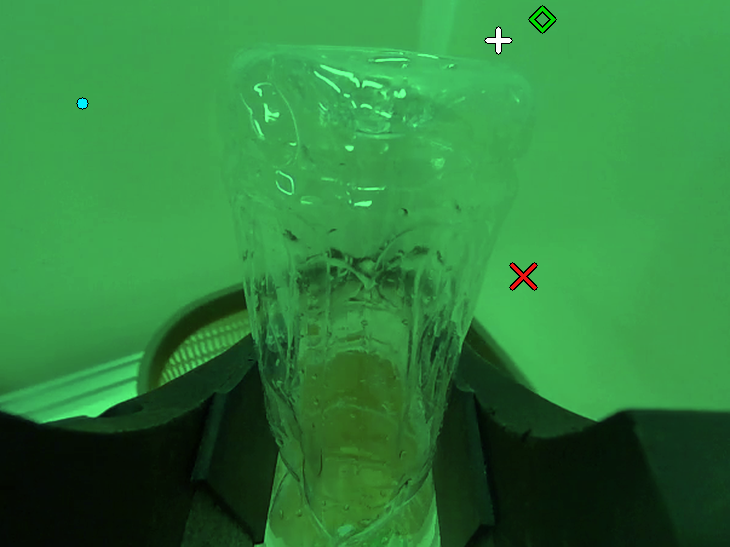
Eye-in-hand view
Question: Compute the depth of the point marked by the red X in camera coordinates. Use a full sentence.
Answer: Relative to the camera, the point marked by the red X sits at a depth of 60.4 cm.

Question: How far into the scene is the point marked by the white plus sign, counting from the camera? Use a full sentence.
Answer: Measured from the camera, the point marked by the white plus sign is 52.4 cm away.

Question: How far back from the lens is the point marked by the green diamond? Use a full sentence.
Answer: The estimated depth of the point marked by the green diamond from the camera is 46.5 cm.

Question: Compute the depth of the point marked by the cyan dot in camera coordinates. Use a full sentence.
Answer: In camera coordinates, the point marked by the cyan dot has a depth of 47.0 cm.

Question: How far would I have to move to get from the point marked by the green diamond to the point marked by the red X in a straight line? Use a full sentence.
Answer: The segment joining the point marked by the green diamond and the point marked by the red X has a length of 29.5 cm.

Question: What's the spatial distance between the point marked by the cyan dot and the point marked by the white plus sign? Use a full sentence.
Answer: The straight-line distance between the point marked by the cyan dot and the point marked by the white plus sign is 44.4 cm.

